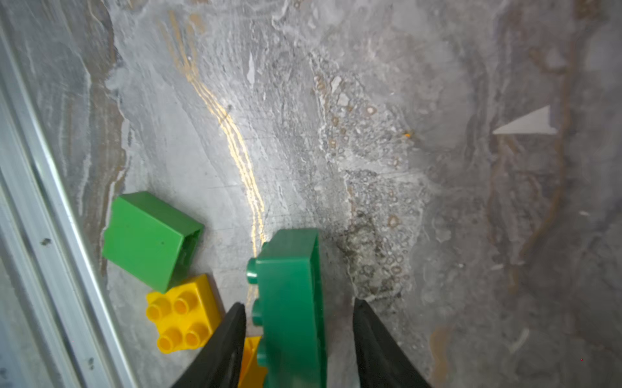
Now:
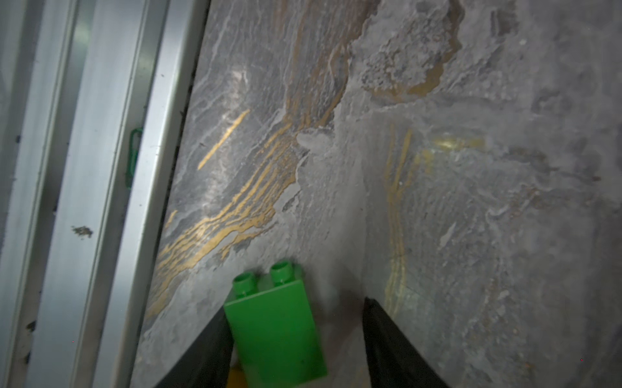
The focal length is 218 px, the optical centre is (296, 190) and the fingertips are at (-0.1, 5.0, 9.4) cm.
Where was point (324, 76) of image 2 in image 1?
[95, 26]
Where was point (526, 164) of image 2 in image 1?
out of view
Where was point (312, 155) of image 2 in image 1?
[122, 90]
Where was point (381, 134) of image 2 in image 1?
[153, 32]
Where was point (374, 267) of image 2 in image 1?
[211, 141]
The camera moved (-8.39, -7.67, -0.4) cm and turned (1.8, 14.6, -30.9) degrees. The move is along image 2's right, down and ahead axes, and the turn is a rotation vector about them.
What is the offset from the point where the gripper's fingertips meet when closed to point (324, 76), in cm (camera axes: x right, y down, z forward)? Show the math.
Same point in image 1: (95, 26)
Lens distortion: small
With the camera's turn undone = (95, 26) rotated by (-1.8, -14.6, 30.9) degrees = (129, -114)
Parallax in x = 129 - 324 = -195 px
Pixels from centre = 129 - 296 = -167 px
Depth = (focal length · move right - pixels from centre · move ahead) / parallax = (218 · (-8.39) - (-167) · (-0.4)) / (-195) = (-1829.02 - 66.8) / (-195) = -1895.82 / (-195) = 9.7 cm
Right of the camera ≈ 1.3 cm
Down from the camera ≈ -4.8 cm
Offset = (right, down, depth) - fingertips = (1.3, -4.8, 9.7) - (-0.1, 5.0, 9.4) = (1.4, -9.8, 0.3) cm
Between the fingers? no
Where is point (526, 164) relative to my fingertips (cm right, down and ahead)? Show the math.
Same point in image 1: out of view, so can't triangulate
Depth ≈ 9.8 cm
Right of the camera = (x - centre x) · depth / focal length = (526 - 296) · 9.8 / 218 = 10.3 cm
Down from the camera = (y - centre y) · depth / focal length = (164 - 190) · 9.8 / 218 = -1.2 cm
Offset = (right, down, depth) - fingertips = (10.3, -1.2, 9.8) - (-0.1, 5.0, 9.4) = (10.4, -6.2, 0.4) cm
Between the fingers? no
